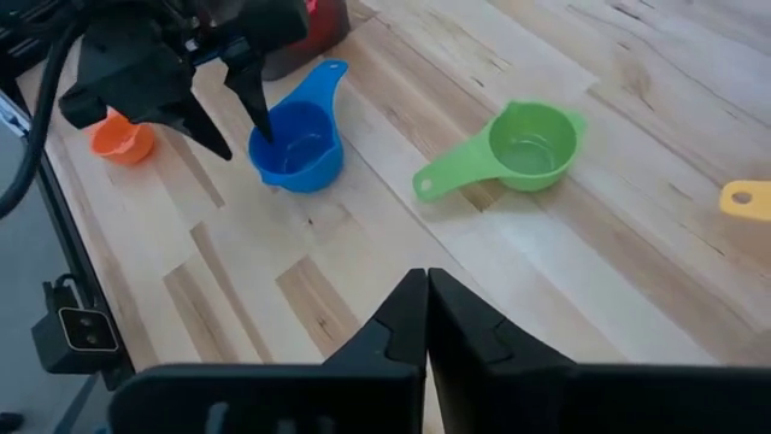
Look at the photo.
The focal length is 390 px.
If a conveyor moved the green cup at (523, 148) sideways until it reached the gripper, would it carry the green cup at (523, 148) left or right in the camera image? left
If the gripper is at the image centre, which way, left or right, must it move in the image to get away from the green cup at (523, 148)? left
